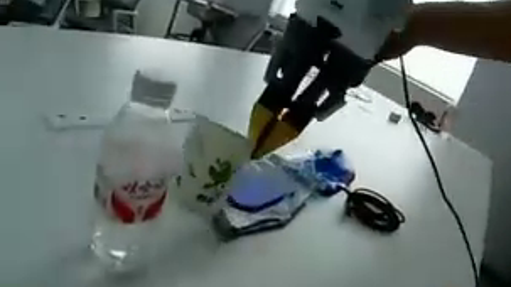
(1) What's the actual width across the bottle? In mm, please.
Solution: 59 millimetres
(2) Along the viewing direction, how far away is the bottle? In mm, please.
Solution: 245 millimetres
